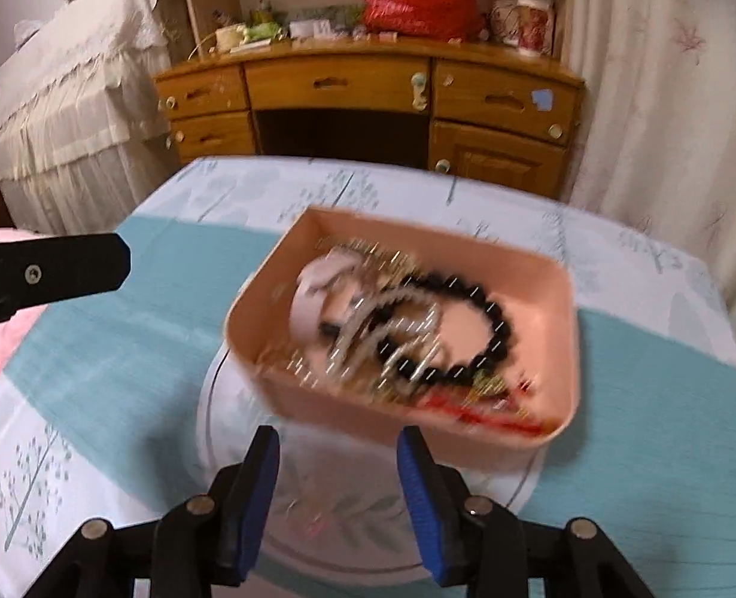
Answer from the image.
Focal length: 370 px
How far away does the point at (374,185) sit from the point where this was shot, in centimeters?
35.5 cm
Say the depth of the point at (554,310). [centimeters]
20.6 cm
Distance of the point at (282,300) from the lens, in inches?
8.7 in
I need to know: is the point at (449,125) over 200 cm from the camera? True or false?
false
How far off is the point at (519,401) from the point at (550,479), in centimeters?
4.8 cm
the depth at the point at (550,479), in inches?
6.3 in
